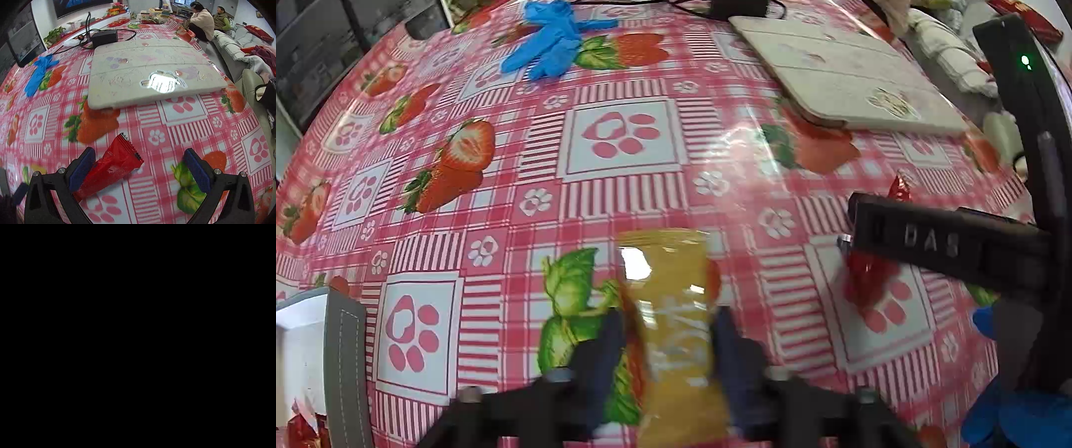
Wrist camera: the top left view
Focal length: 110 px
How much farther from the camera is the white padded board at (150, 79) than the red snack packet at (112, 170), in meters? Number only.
0.059
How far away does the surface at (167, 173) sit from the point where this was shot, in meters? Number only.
0.100
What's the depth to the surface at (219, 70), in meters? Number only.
0.173
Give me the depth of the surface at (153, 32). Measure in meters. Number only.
0.261
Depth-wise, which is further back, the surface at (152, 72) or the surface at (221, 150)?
surface at (152, 72)
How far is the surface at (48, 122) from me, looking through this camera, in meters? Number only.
0.125
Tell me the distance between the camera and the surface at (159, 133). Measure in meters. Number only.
0.120
